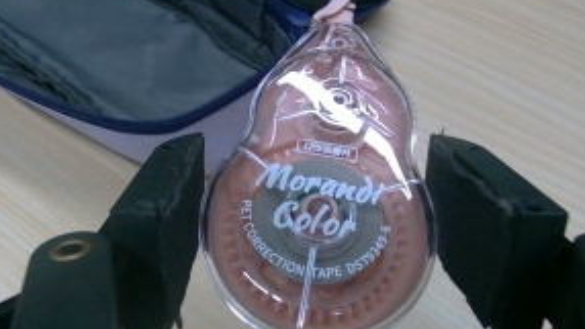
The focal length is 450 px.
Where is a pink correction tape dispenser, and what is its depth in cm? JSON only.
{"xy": [318, 231], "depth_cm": 7.7}
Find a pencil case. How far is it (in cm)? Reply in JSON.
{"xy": [125, 9], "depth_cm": 28.3}
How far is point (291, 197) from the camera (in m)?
0.078
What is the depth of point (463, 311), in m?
0.193
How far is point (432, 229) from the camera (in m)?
0.085
